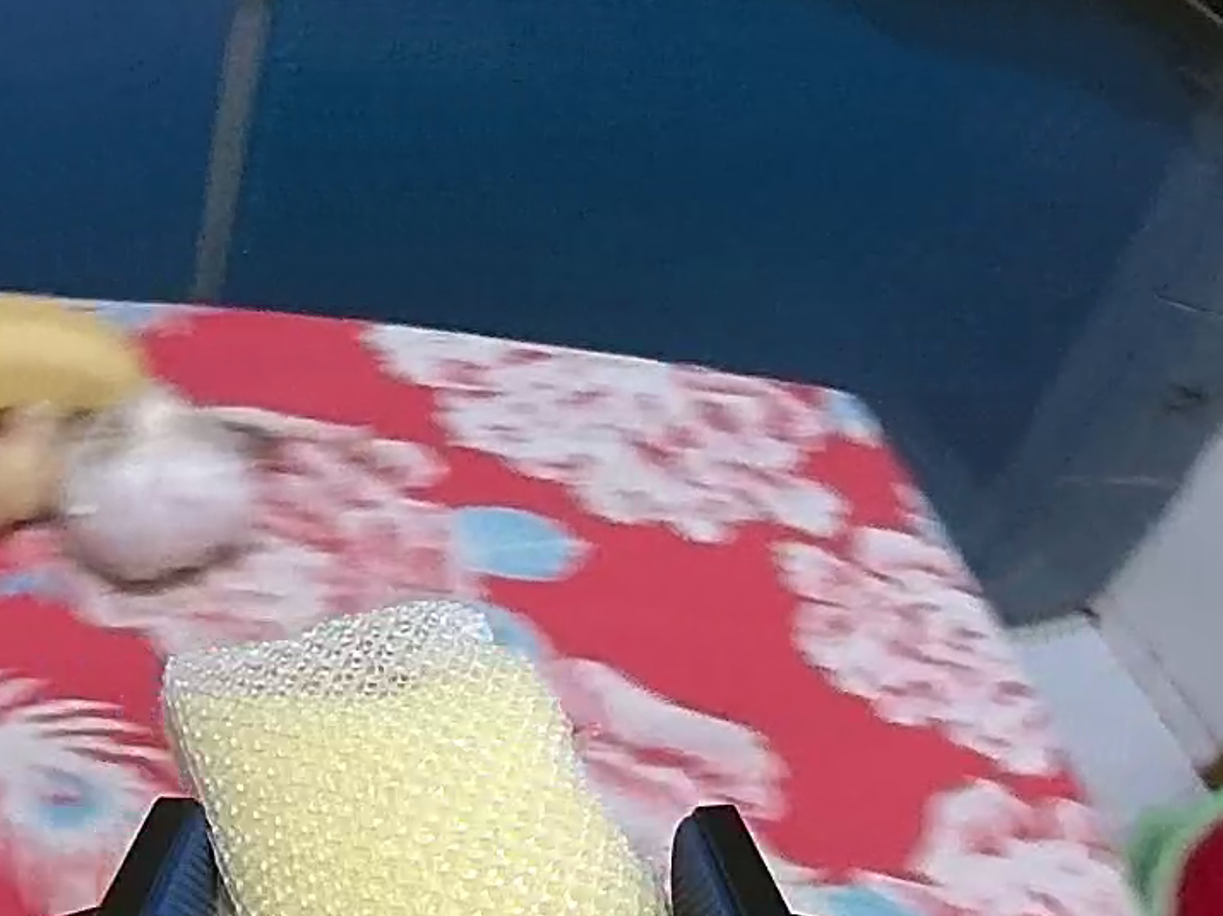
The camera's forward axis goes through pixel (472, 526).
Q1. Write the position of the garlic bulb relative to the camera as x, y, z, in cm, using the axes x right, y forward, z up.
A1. (-7.4, 25.8, 1.6)

